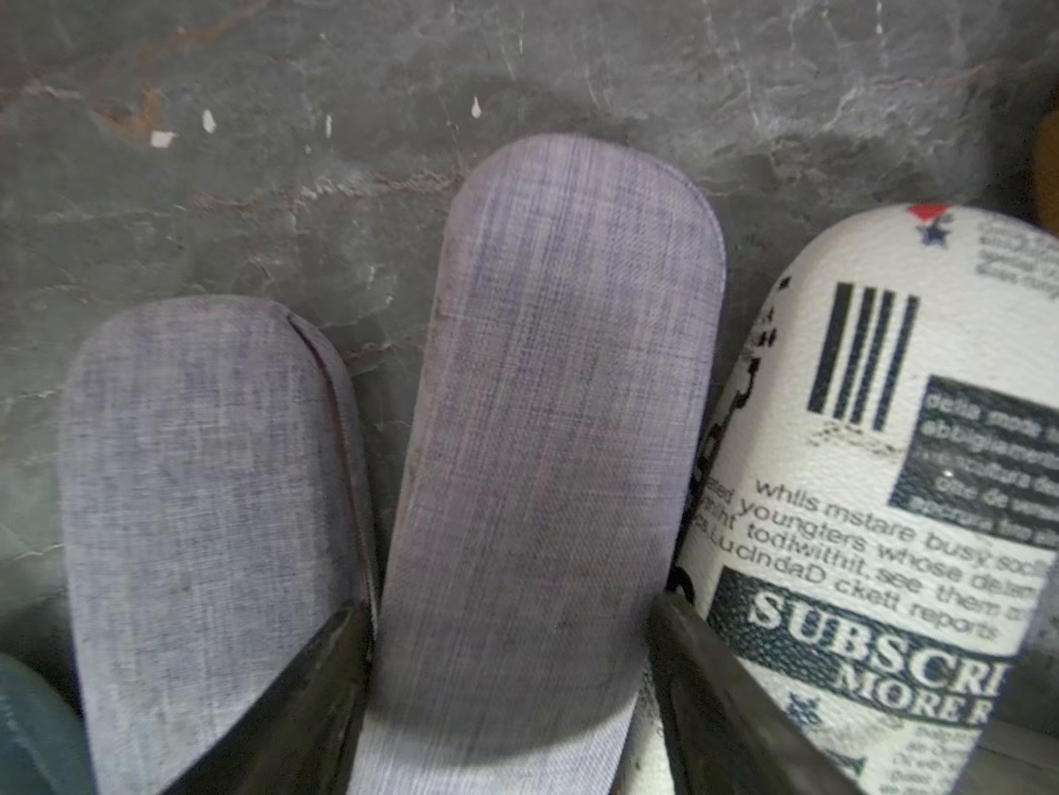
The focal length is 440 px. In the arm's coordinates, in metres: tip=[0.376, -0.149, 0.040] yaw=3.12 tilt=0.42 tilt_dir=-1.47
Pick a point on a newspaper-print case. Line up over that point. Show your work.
Newspaper-print case: pixel (896, 482)
Going straight down, the gripper lands at: (512, 631)
Offset right in the image ≈ 0.068 m
Offset up in the image ≈ 0.034 m
Image right, in the arm's axes = (cos(yaw), sin(yaw)) = (cos(3.12), sin(3.12)) = (-1.000, 0.022)
Image up, in the arm's axes = (-sin(yaw), cos(yaw)) = (-0.022, -1.000)
Move = offset right × image right + offset up × image up = 0.068 × (-1.000, 0.022) + 0.034 × (-0.022, -1.000) = (-0.069, -0.033) m
Goal = tip + move = (0.376, -0.149) + (-0.069, -0.033) = (0.307, -0.182) m
Length of the move = √((-0.069)² + (-0.033)²) = 0.076 m
Lined up before moving (within 0.02 m)? 0.076 ≥ 0.02, so no
